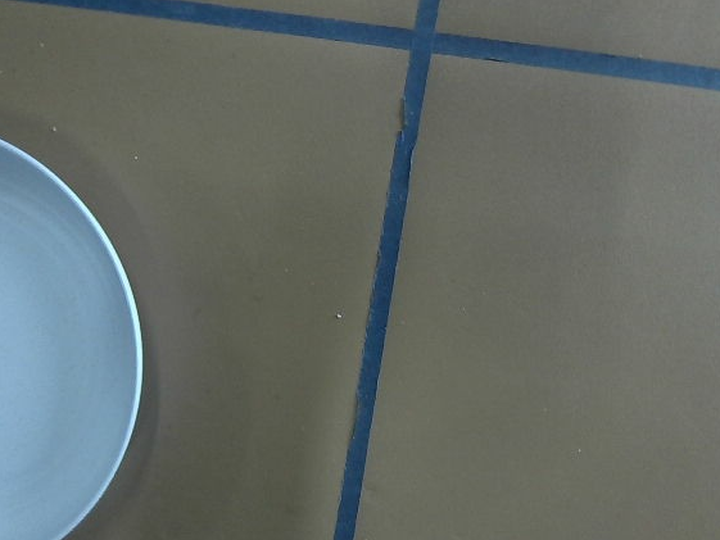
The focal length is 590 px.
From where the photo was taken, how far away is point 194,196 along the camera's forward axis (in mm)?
301

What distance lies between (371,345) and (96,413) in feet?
0.466

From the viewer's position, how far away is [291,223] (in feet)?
0.984

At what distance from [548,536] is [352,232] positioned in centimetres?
18.3

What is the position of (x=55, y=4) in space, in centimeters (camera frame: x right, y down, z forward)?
(-15.5, -13.5, 30.1)

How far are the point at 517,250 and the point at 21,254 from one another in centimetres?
25.1

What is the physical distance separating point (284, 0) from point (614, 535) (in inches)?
12.38

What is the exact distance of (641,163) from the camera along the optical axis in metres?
0.292

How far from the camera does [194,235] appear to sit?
0.302m

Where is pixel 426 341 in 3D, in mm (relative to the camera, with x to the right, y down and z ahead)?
(34, 36, 299)

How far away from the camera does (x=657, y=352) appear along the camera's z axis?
295 mm

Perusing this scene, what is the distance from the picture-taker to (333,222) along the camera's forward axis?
0.981 ft

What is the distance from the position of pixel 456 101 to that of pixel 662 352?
0.160 meters

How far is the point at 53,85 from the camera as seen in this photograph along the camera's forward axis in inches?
11.92

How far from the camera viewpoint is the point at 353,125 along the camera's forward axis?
0.297 meters

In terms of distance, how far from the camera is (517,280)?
296mm

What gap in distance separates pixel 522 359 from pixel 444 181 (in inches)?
3.83

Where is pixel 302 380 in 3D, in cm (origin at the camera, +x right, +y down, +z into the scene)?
(-3.0, 5.7, 30.2)
